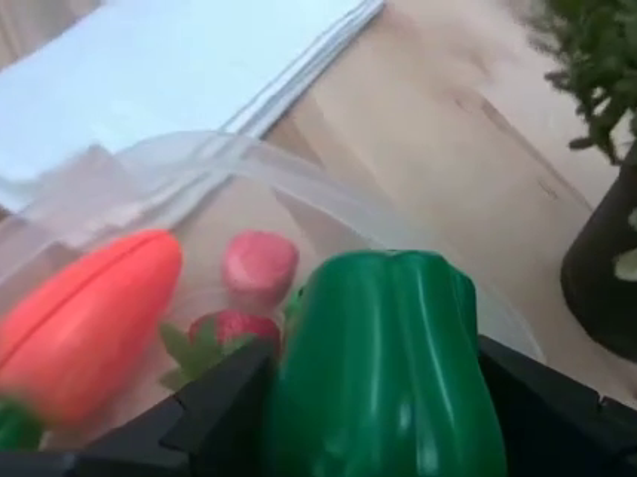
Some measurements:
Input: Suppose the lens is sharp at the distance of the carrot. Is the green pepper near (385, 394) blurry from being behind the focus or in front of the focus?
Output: in front of the focus
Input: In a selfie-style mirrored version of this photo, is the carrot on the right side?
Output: yes
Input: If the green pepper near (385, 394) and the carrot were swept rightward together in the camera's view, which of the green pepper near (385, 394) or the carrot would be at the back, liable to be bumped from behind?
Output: the carrot
